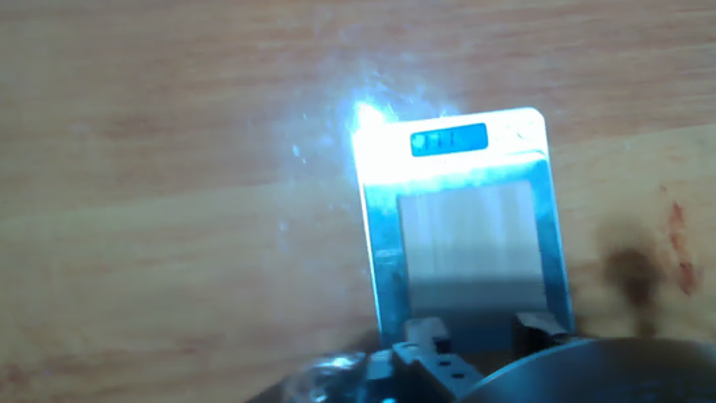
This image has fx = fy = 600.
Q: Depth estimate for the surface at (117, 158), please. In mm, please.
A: About 353 millimetres from the camera.
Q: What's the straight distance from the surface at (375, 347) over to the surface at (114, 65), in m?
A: Roughly 0.222 metres in a straight line.
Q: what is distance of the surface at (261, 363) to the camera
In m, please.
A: Looks like 0.346 metres.
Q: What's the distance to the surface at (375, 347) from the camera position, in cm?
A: 34.2 centimetres.
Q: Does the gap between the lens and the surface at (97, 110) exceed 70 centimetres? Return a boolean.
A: False
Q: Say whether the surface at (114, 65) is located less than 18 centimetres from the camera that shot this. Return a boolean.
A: False
